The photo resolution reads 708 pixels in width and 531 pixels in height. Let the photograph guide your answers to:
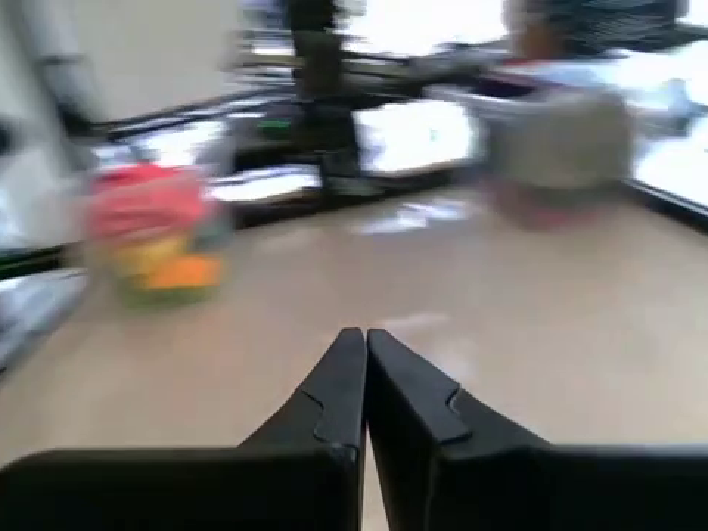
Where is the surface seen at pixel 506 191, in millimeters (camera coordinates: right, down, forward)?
(191, -94, 623)

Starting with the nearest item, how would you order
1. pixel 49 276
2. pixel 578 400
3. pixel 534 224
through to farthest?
pixel 578 400
pixel 534 224
pixel 49 276

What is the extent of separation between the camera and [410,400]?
0.07m

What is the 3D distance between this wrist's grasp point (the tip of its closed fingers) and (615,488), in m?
0.07

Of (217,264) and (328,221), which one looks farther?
(328,221)

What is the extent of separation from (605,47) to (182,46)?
2.54 m

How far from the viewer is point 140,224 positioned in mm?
507

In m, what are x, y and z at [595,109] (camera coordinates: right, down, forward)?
(0.254, -0.165, 0.528)

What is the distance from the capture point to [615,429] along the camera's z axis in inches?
11.80

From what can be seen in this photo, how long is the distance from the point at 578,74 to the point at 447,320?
40.8 centimetres

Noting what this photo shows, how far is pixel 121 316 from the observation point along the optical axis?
54.8 centimetres

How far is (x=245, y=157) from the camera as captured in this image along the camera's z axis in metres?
0.93

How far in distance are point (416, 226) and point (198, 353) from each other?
33.2 cm

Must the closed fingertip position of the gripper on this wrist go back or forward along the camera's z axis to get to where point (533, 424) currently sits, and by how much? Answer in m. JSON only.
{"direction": "forward", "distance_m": 0.203}

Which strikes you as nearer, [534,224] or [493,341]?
[493,341]

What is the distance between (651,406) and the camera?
311mm

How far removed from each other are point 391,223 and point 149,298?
1.076 feet

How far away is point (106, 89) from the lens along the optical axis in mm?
3279

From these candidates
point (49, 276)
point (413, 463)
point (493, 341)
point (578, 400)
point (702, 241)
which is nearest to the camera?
point (413, 463)

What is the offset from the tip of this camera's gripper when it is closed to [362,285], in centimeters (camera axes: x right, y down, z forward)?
(0.4, 0.2, 41.4)

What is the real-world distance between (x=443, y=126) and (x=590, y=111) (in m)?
0.35

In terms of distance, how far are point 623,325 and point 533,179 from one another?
219 mm

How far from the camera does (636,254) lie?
48.7 centimetres

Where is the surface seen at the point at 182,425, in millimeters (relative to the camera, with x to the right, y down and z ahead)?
(-133, 123, 362)

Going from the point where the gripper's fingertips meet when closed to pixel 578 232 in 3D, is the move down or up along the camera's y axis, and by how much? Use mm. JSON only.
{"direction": "up", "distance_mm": 56}

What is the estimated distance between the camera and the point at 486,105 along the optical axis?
59.3 centimetres

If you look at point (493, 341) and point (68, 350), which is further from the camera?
point (68, 350)
